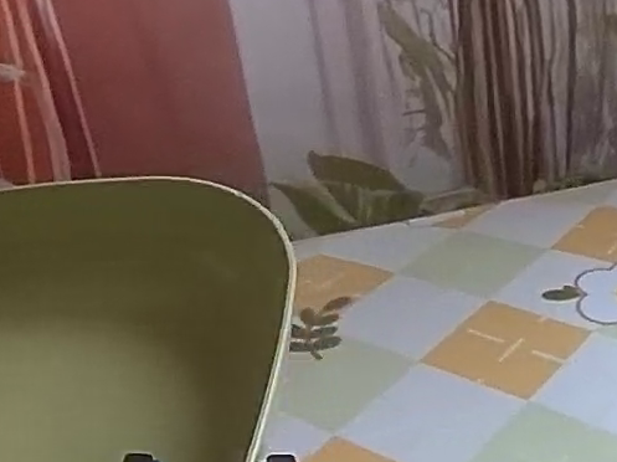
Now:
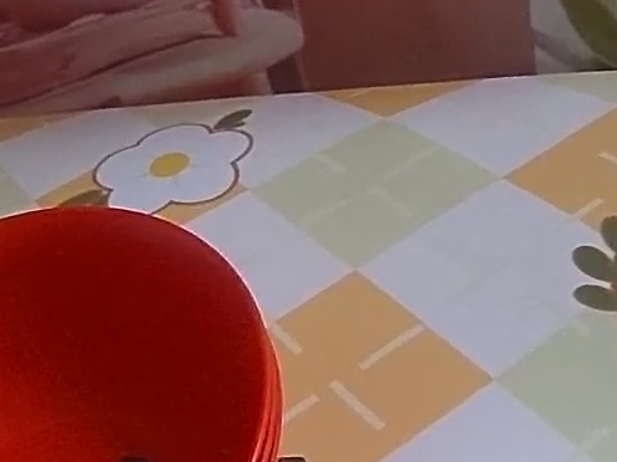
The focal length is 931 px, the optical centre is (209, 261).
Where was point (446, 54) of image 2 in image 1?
hidden
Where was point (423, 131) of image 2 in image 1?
hidden
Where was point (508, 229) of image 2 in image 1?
hidden
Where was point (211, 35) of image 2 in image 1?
hidden
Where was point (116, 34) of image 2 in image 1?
out of view
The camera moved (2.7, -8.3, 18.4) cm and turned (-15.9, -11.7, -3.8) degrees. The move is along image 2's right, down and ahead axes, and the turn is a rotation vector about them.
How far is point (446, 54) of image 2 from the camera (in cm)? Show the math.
In image 1: hidden, so can't triangulate
Depth ~ 44.8 cm
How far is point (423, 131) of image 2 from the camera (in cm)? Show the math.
In image 1: hidden, so can't triangulate
Depth ~ 30.5 cm
